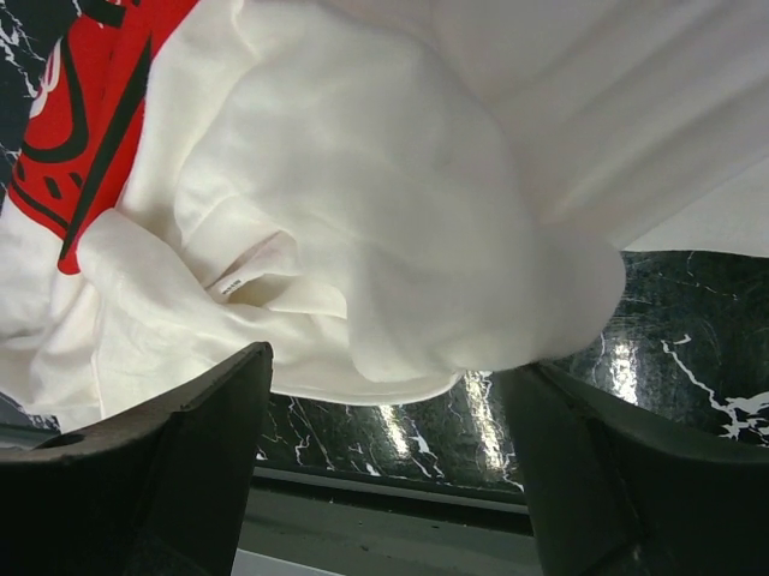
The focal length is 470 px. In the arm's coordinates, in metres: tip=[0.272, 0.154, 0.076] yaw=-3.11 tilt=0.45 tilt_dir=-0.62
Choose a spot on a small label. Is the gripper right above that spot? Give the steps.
Small label: at (246, 270)
Where the gripper would land: (438, 258)
Error right in the image: about -0.073 m
Error up in the image: about -0.002 m
Image right, in the arm's axes = (cos(yaw), sin(yaw)) = (cos(-3.11), sin(-3.11)) = (-1.000, -0.032)
Image up, in the arm's axes = (-sin(yaw), cos(yaw)) = (0.032, -1.000)
Move = error right * image right + error up * image up = -0.073 * (-1.000, -0.032) + (-0.002) * (0.032, -1.000) = (0.073, 0.004) m
Target = tip + move = (0.272, 0.154) + (0.073, 0.004) = (0.345, 0.158) m
Length of the move = sqrt(0.073^2 + 0.004^2) = 0.073 m
Lined up (within 0.02 m)? 0.073 >= 0.02, so no
